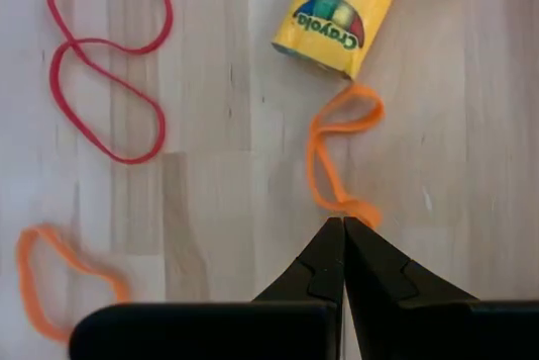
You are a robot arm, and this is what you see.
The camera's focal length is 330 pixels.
Operator: Work out how the tool tip must move in its own frame to touch the yellow crayon box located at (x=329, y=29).
Robot: Left 0.6 centimeters / up 6.5 centimeters / forward 3.5 centimeters.
